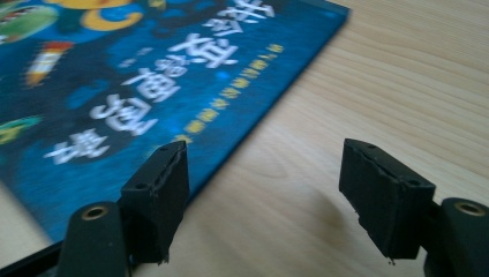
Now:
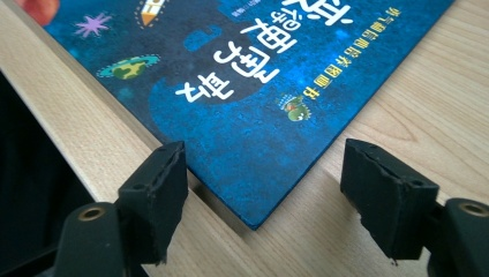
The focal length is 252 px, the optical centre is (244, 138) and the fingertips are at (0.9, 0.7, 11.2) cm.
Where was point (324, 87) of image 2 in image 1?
[198, 132]
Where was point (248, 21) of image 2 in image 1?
[134, 71]
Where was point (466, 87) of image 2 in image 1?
[340, 115]
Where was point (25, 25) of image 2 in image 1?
out of view
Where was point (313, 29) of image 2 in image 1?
[196, 74]
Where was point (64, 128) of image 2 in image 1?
out of view
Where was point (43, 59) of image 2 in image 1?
out of view
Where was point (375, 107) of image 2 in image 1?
[250, 147]
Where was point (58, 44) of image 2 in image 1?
out of view
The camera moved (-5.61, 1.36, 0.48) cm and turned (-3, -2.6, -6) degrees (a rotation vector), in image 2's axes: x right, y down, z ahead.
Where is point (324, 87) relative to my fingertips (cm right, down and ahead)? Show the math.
Same point in image 1: (198, 132)
Lens distortion: small
Corrected for the turn = (198, 132) rotated by (3, 2.6, 6) degrees = (211, 115)
Shift in x = 211 − 324 = -113 px
Pixels from centre = 211 − 244 = -33 px
Depth = (focal length × move right − pixels from centre × move ahead) ÷ shift = (252 × (-5.61) − (-33) × 0.48) ÷ (-113) = (-1413.72 − (-15.84)) ÷ (-113) = -1397.88 ÷ (-113) = 12.4 cm
Right of the camera = (x − centre x) × depth ÷ focal length = (324 − 244) × 12.4 ÷ 252 = 3.9 cm
Down from the camera = (y − centre y) × depth ÷ focal length = (87 − 138) × 12.4 ÷ 252 = -2.5 cm
From the fingertips = (right, down, depth) − fingertips = (3.9, -2.5, 12.4) − (0.9, 0.7, 11.2) = (3.0, -3.2, 1.2) cm
Is that point where the fingertips would close? no
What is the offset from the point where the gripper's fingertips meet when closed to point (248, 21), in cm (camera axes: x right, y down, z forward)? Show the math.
Same point in image 1: (134, 71)
Lens distortion: small
Corrected for the turn = (134, 71) rotated by (3, 2.6, 6) degrees = (154, 47)
Shift in x = 154 − 248 = -94 px
Pixels from centre = 154 − 244 = -90 px
Depth = (focal length × move right − pixels from centre × move ahead) ÷ shift = (252 × (-5.61) − (-90) × 0.48) ÷ (-94) = (-1413.72 − (-43.2)) ÷ (-94) = -1370.52 ÷ (-94) = 14.6 cm
Right of the camera = (x − centre x) × depth ÷ focal length = (248 − 244) × 14.6 ÷ 252 = 0.2 cm
Down from the camera = (y − centre y) × depth ÷ focal length = (21 − 138) × 14.6 ÷ 252 = -6.8 cm
From the fingertips = (right, down, depth) − fingertips = (0.2, -6.8, 14.6) − (0.9, 0.7, 11.2) = (-0.7, -7.5, 3.4) cm
Is that point where the fingertips would close? no
